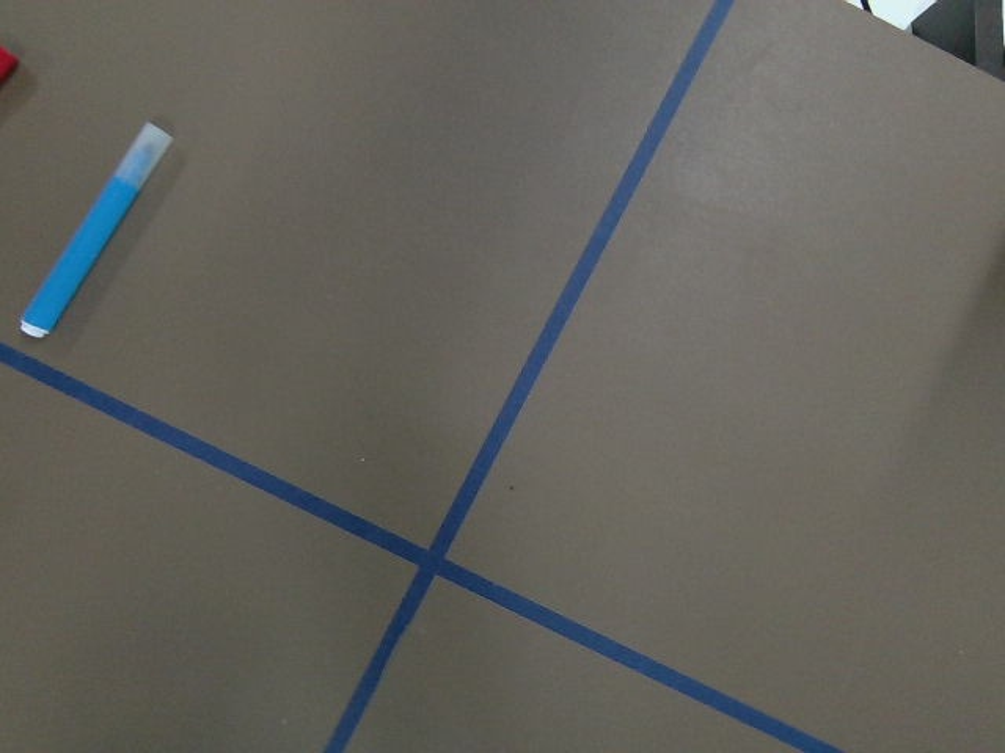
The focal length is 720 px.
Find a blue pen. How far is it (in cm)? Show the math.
Position in the image: (57, 291)
Opposite edges: (29, 335), (159, 129)
Size in the image = sqrt((159 - 29)^2 + (335 - 129)^2) = 244 px
Physical size: about 13.3 cm
Distance from the camera = focal length * physical size / size in the image = 720 * 13.3 / 244 = 39.2 cm
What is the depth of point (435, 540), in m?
0.402
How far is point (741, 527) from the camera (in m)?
0.409
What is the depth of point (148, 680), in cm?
39.4
